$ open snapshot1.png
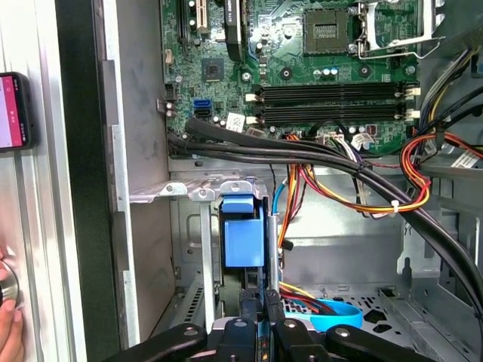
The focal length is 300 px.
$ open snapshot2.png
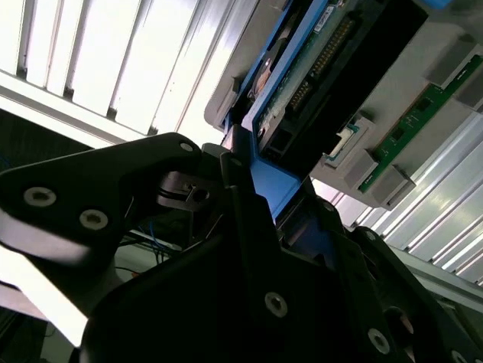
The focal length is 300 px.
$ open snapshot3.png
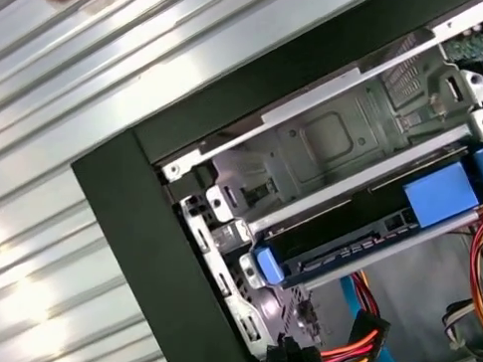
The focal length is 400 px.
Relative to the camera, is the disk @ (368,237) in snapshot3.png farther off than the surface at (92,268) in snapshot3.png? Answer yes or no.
no
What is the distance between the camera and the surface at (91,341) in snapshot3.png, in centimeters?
38.8 centimeters
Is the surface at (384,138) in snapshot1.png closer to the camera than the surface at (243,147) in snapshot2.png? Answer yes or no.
no
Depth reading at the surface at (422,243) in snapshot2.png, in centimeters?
35.1 centimeters
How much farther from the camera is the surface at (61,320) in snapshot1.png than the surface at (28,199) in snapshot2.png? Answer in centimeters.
28.1 centimeters
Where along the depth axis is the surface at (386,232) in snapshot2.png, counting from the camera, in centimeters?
34.3 centimeters
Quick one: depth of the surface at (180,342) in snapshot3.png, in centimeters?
17.9 centimeters
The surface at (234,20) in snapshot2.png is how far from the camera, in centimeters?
23.4 centimeters
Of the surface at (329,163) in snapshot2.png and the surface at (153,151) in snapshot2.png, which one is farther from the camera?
the surface at (329,163) in snapshot2.png
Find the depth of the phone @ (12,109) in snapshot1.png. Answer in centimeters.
31.0 centimeters
